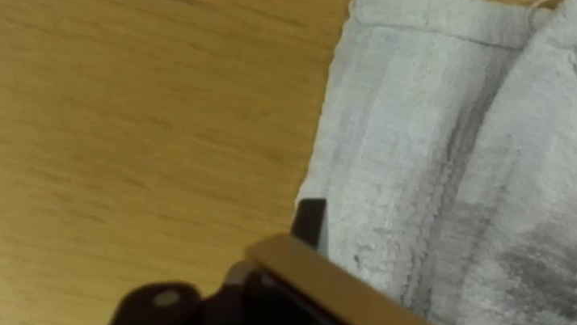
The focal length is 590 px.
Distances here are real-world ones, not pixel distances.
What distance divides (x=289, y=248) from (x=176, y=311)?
23 mm

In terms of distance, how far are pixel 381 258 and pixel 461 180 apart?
0.037 m

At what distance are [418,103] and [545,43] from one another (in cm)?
4.1

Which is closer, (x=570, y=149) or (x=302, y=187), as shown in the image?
(x=570, y=149)

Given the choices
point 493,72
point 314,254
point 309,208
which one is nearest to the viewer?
point 314,254

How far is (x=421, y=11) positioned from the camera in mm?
169

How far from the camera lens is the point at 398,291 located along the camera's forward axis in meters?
0.191

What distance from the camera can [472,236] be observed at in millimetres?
175

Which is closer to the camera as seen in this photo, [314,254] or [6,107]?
[314,254]

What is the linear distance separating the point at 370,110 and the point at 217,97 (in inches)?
1.83

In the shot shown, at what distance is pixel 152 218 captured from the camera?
19.7 cm

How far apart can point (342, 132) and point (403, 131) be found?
1.9 cm

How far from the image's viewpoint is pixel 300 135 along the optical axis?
185 millimetres

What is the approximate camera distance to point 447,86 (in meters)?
0.173

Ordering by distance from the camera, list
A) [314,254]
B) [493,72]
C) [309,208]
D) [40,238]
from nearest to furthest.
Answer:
[314,254], [309,208], [493,72], [40,238]

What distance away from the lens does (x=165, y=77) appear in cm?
18.5

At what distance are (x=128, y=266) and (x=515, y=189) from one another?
0.408ft

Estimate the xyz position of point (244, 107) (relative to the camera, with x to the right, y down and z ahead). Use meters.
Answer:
(-0.013, -0.017, 0.185)

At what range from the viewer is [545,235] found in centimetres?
16.6

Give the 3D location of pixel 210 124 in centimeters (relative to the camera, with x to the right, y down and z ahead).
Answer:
(-2.3, -1.2, 18.7)

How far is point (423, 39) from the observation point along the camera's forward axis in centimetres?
17.1

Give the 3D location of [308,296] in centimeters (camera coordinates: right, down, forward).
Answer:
(0.4, 2.2, 10.0)

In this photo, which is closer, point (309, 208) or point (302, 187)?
point (309, 208)
